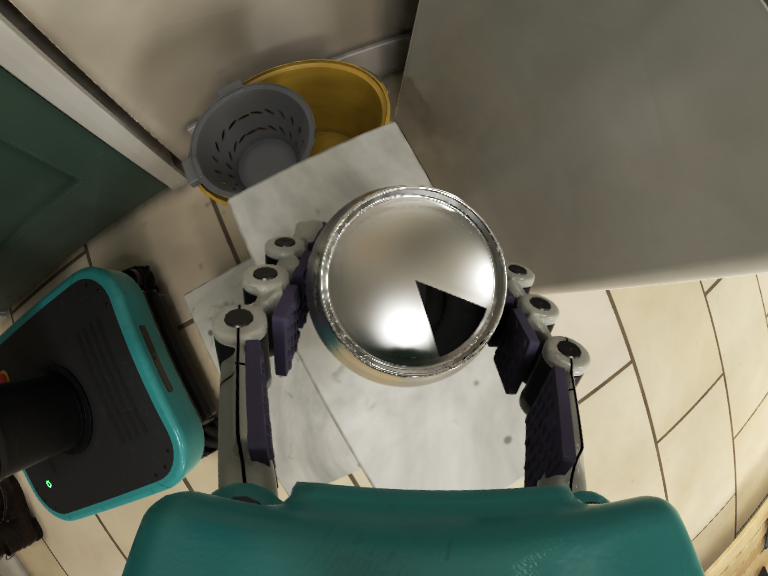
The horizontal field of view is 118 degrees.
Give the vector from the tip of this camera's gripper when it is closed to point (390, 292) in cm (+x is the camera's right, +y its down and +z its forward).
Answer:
(-0.4, 0.8, -4.6)

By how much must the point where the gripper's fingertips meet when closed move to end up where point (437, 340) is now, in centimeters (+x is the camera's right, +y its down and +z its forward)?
(2.0, 3.3, 3.3)

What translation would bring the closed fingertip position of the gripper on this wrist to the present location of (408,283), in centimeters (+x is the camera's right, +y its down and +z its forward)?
(0.1, 0.5, -4.5)

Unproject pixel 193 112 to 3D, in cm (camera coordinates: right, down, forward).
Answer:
(-41.3, -38.0, 67.0)

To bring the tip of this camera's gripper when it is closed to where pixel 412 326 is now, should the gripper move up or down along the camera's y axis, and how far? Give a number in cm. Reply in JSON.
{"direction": "down", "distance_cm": 1.7}

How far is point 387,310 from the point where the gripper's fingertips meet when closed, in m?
0.048

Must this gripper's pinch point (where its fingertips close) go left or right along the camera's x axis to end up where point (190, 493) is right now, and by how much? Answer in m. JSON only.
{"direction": "left", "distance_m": 0.031}

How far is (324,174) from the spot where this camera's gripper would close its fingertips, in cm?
23.2

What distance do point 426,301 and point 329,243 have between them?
0.126 m

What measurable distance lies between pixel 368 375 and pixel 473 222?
0.056m

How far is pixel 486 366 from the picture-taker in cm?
34.7

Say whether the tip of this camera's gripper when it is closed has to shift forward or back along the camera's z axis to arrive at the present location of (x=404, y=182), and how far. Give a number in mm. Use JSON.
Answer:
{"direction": "forward", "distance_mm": 203}

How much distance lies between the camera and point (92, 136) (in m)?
0.490

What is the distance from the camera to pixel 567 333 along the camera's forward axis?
87.2 centimetres

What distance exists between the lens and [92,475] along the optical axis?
1.763ft

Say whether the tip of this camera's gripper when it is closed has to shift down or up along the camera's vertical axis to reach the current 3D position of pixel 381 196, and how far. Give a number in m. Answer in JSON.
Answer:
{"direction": "up", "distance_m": 0.019}

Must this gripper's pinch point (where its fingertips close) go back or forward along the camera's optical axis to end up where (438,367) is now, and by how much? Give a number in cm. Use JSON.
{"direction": "back", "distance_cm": 4.7}

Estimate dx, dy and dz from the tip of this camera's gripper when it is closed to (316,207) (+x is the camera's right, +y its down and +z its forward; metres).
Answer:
(-0.071, -0.070, 0.195)

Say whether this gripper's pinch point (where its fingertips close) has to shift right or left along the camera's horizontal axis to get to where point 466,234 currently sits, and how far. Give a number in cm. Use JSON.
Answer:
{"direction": "right", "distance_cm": 1.8}

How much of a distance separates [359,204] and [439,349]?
8.7cm
